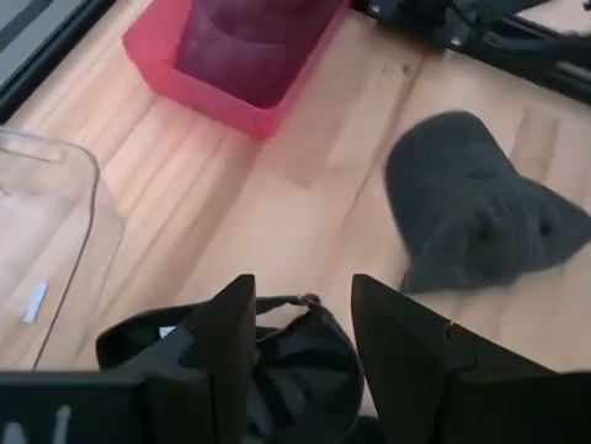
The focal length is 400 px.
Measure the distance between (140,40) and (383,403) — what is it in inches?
17.58

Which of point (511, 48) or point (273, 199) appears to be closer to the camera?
point (273, 199)

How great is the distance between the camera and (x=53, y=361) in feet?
1.138

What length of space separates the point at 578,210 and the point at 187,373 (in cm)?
44.3

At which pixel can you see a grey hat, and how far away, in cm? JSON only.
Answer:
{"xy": [475, 210], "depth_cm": 36.4}

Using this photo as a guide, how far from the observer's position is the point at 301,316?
344mm

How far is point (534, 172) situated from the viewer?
478 millimetres

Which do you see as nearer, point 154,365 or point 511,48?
point 154,365

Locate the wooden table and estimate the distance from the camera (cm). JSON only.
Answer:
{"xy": [243, 210], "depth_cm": 42.0}

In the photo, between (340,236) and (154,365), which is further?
(340,236)

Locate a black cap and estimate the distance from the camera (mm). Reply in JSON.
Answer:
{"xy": [272, 371], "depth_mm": 354}

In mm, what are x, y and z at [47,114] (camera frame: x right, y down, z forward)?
(-284, -123, 435)

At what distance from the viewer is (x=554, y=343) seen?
1.338ft

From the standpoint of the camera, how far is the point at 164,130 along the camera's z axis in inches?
17.48

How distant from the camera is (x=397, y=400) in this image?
0.080m

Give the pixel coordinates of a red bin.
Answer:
(230,91)

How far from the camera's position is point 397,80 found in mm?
504

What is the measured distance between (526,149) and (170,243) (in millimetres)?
423

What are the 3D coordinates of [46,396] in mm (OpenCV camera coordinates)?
(-21, 15, 32)

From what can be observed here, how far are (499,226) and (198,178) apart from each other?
29.7 centimetres

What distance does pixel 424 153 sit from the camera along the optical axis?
1.405ft
